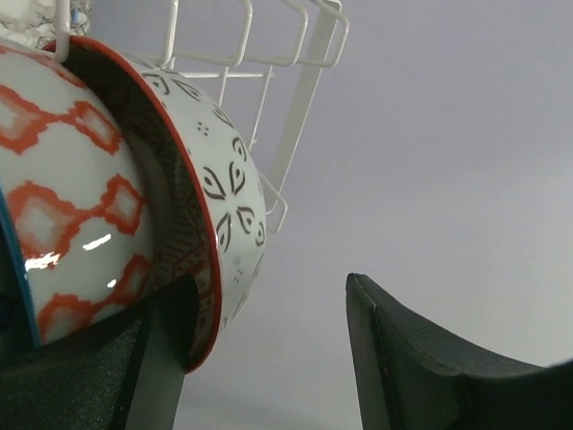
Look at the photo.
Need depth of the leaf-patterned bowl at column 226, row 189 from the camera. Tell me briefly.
Along the camera's viewing axis, the leaf-patterned bowl at column 226, row 189 is 119 millimetres out.
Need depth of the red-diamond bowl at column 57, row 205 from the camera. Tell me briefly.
Along the camera's viewing axis, the red-diamond bowl at column 57, row 205 is 86 millimetres out.
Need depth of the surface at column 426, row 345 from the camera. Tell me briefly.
Along the camera's viewing axis, the surface at column 426, row 345 is 80 millimetres out.
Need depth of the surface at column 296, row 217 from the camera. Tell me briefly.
Along the camera's viewing axis, the surface at column 296, row 217 is 525 millimetres out.
